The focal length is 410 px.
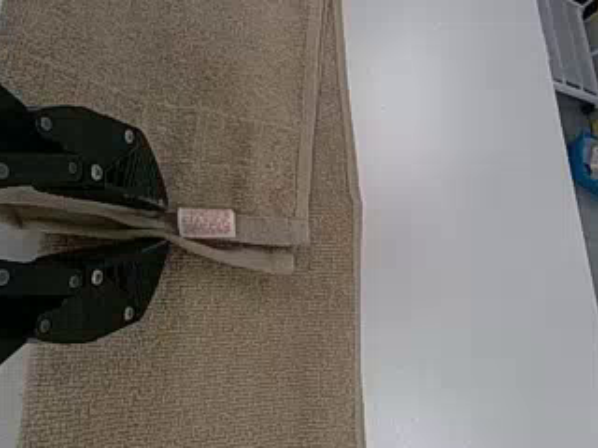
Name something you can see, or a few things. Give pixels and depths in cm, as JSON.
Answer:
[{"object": "label", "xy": [208, 223], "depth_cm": 20.4}]

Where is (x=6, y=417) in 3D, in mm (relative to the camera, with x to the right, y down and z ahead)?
(-123, 82, 172)

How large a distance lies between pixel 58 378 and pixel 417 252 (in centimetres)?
21.6

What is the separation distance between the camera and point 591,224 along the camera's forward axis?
169.3 cm

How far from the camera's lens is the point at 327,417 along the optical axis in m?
0.217

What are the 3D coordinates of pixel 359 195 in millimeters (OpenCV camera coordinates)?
(39, -19, 261)

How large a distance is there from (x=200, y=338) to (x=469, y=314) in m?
0.185

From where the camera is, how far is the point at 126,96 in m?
0.215

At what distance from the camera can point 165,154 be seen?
0.215 meters

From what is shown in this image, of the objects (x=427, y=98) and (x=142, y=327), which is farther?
(x=427, y=98)

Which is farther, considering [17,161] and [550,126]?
[550,126]

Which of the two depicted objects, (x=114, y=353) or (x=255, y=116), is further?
(x=255, y=116)

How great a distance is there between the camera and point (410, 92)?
0.314 m

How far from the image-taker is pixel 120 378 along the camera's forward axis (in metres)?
0.188

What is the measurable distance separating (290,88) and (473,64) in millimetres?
195

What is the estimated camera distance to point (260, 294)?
22.1 centimetres

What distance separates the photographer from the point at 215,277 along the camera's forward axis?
21.3 cm

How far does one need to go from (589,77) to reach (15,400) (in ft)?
7.719
